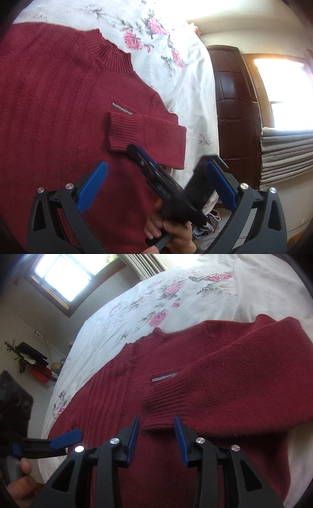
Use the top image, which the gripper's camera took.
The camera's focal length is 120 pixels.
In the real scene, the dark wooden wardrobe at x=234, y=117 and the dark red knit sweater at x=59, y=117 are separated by 114 centimetres, point to point.
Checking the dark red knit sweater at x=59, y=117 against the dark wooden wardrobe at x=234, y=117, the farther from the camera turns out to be the dark wooden wardrobe.
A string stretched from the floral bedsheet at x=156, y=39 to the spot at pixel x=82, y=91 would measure 40 centimetres.
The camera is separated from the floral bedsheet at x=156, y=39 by 40 centimetres.
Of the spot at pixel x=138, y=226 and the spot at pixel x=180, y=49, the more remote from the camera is the spot at pixel x=180, y=49.
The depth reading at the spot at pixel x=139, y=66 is 31 centimetres.
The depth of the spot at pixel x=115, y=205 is 19 centimetres.
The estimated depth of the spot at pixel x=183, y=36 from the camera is 70 centimetres.
